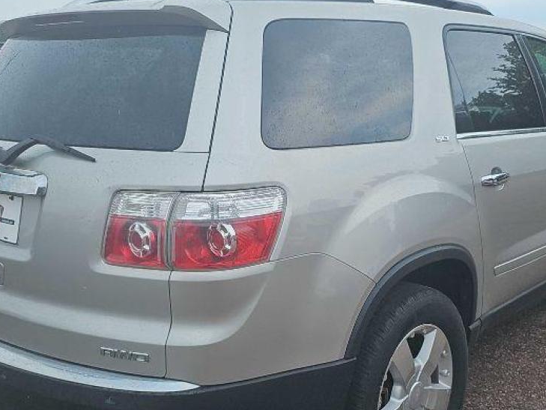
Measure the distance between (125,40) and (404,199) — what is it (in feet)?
3.40

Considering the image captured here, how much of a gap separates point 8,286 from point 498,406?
2177 millimetres

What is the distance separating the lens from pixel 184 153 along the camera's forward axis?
209 centimetres

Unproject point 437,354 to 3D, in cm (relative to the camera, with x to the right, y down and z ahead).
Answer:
(60, 55, 268)

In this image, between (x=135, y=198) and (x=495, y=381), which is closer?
(x=135, y=198)

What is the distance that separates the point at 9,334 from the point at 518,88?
7.98ft

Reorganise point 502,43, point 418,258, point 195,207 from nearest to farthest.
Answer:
point 195,207, point 418,258, point 502,43

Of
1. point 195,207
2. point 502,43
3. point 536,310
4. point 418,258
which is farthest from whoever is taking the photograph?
point 536,310

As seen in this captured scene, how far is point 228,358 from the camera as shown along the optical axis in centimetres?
205

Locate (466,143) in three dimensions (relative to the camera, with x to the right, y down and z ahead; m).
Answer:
(0.75, -0.24, 2.90)

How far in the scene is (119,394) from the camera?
6.78 ft

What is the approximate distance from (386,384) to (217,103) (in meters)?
1.13

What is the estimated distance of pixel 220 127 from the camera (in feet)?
6.98

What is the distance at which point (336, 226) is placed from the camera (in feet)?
7.36

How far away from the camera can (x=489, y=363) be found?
3.80 metres

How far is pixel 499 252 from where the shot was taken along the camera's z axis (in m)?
3.13

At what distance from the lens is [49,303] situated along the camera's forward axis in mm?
2247

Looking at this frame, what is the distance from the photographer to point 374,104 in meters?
2.59

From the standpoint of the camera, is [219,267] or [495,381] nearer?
[219,267]

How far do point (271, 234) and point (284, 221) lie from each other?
0.19ft

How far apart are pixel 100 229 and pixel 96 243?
1.6 inches

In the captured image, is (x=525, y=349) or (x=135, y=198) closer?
(x=135, y=198)

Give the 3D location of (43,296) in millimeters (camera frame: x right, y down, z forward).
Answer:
(-685, 276, 2261)
